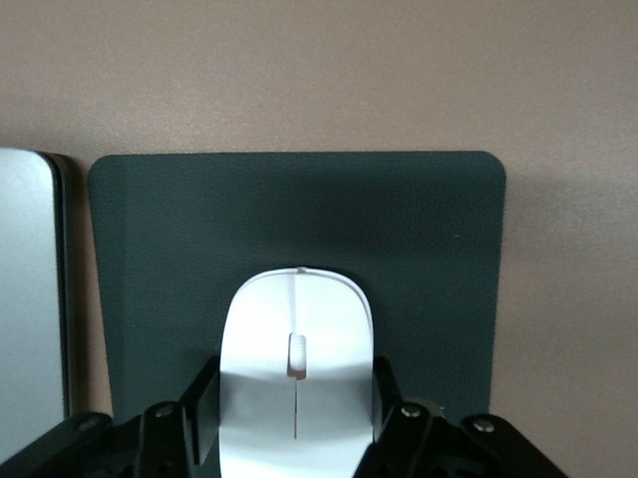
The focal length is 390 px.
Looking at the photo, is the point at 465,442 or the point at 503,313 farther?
the point at 503,313

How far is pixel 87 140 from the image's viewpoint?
5.89 inches

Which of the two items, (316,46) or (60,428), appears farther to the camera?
(316,46)

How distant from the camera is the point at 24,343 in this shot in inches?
6.05

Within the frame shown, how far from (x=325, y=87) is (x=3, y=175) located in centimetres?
12.3

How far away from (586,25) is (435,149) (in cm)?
6.9

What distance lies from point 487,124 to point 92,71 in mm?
152

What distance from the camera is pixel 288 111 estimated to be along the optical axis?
146mm

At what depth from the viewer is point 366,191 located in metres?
0.151

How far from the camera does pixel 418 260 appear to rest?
155 millimetres

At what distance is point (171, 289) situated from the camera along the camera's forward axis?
0.521 feet

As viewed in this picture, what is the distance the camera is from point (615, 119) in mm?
145

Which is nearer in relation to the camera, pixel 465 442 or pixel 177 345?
pixel 465 442

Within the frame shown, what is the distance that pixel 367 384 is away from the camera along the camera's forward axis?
0.462 feet

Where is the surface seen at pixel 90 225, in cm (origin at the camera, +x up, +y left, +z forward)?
(0.7, 9.4, 15.6)

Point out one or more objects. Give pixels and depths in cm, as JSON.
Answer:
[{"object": "white mouse", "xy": [296, 398], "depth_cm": 14.0}]

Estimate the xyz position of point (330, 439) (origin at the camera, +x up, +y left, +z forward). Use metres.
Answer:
(-0.072, -0.003, 0.141)

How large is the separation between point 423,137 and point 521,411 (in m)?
0.124
